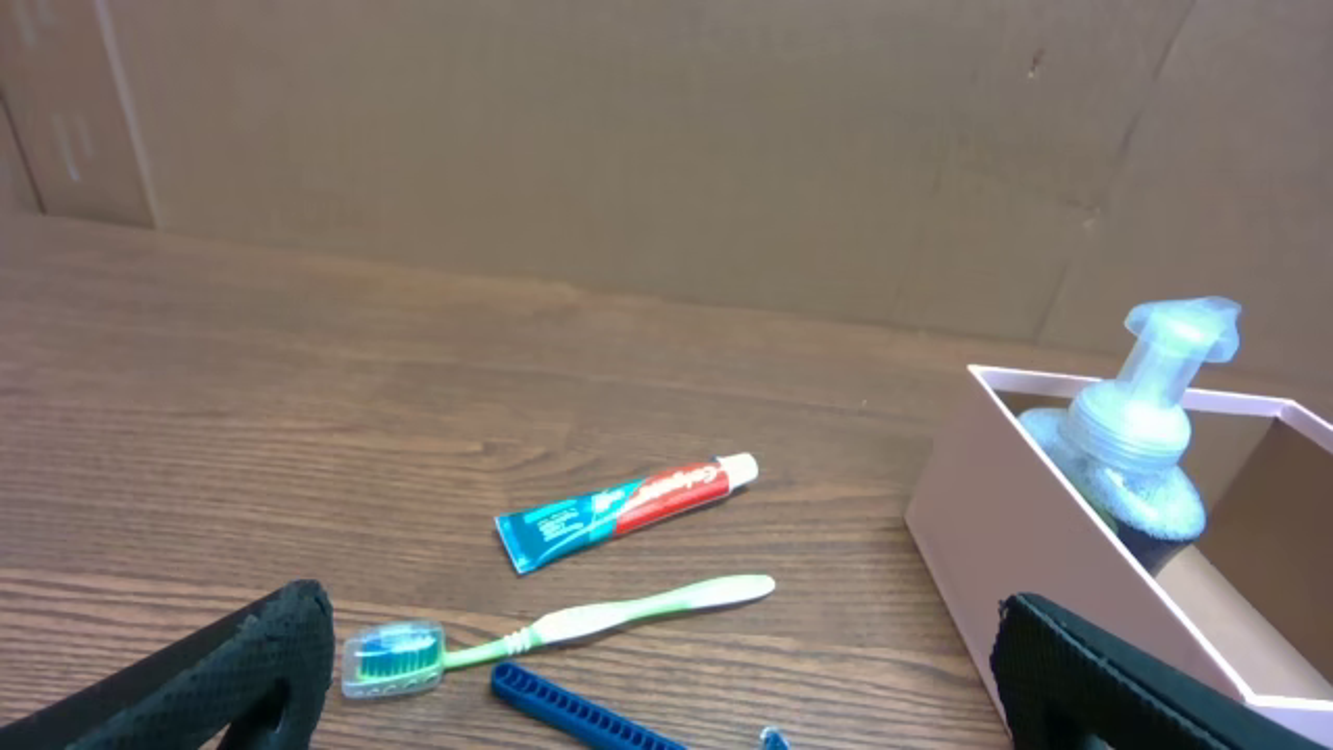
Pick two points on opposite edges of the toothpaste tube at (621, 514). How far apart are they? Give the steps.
Real span ≈ 14.3 cm
Edge pixels: (504, 547), (755, 478)
Span in the image = √((755 − 504)² + (547 − 478)²) = 260 px
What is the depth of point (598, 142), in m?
0.55
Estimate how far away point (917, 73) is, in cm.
52.6
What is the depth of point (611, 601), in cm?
31.0
